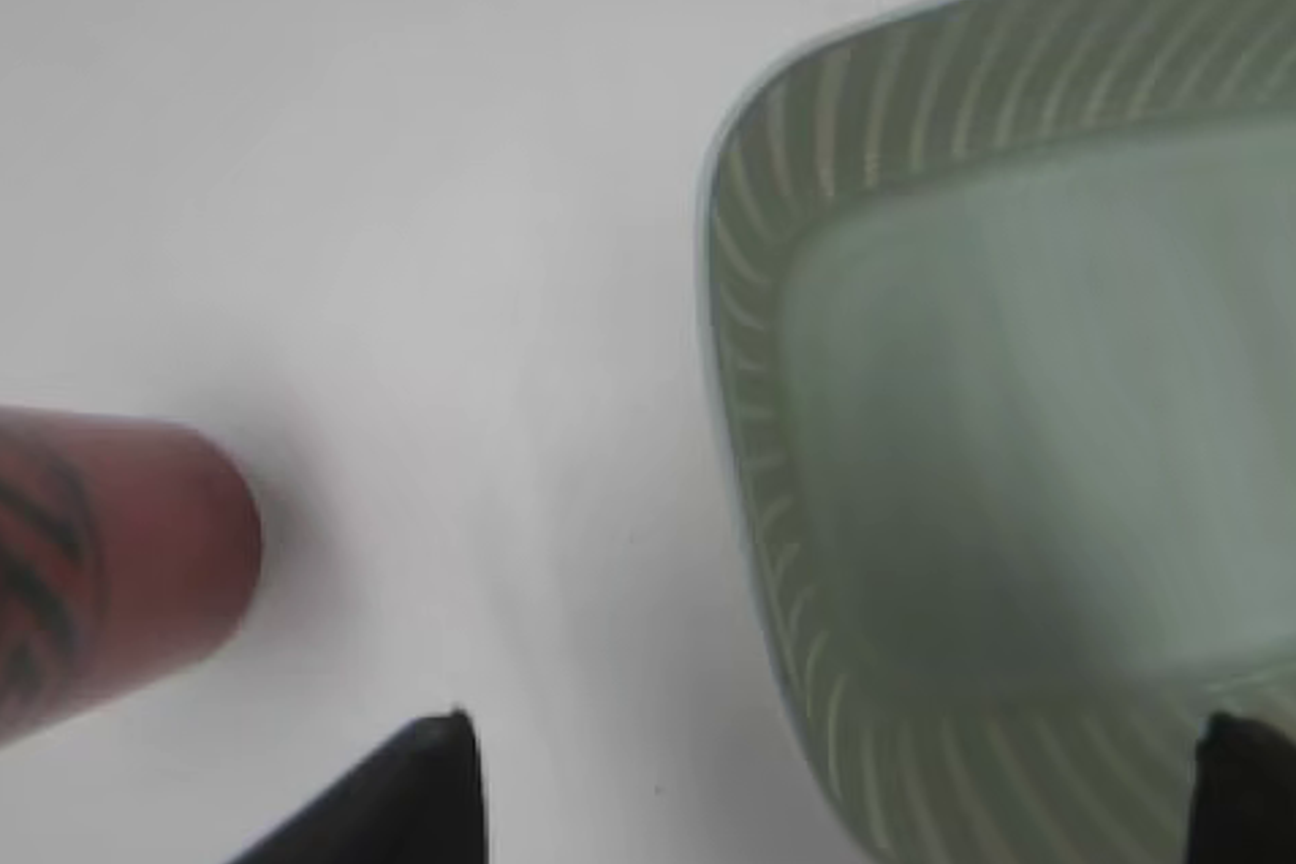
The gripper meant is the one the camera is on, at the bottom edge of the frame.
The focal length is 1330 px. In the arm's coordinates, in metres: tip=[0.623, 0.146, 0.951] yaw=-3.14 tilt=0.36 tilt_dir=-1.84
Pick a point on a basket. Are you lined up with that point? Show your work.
Basket: pixel (1161, 392)
Spot straight below the gripper: (745, 593)
Gap right in the image ≈ 0.095 m
Gap up in the image ≈ 0.047 m
Image right, in the arm's axes = (cos(yaw), sin(yaw)) = (cos(-3.14), sin(-3.14)) = (-1.000, -0.002)
Image up, in the arm's axes = (-sin(yaw), cos(yaw)) = (0.002, -1.000)
Move = gap right × image right + gap up × image up = 0.095 × (-1.000, -0.002) + 0.047 × (0.002, -1.000) = (-0.095, -0.047) m
Goal = tip + move = (0.623, 0.146) + (-0.095, -0.047) = (0.528, 0.099) m
Length of the move = √((-0.095)² + (-0.047)²) = 0.106 m
Lined up (within 0.02 m)? 0.106 ≥ 0.02, so no
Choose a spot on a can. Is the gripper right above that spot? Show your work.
Can: pixel (74, 566)
Spot straight below the gripper: (745, 593)
Gap right in the image ≈ -0.112 m
Gap up in the image ≈ 0.013 m
Image right, in the arm's axes = (cos(yaw), sin(yaw)) = (cos(-3.14), sin(-3.14)) = (-1.000, -0.002)
Image up, in the arm's axes = (-sin(yaw), cos(yaw)) = (0.002, -1.000)
Move = gap right × image right + gap up × image up = -0.112 × (-1.000, -0.002) + 0.013 × (0.002, -1.000) = (0.112, -0.013) m
Goal = tip + move = (0.623, 0.146) + (0.112, -0.013) = (0.735, 0.133) m
Length of the move = √(0.112² + (-0.013)²) = 0.113 m
Lined up (within 0.02 m)? 0.113 ≥ 0.02, so no
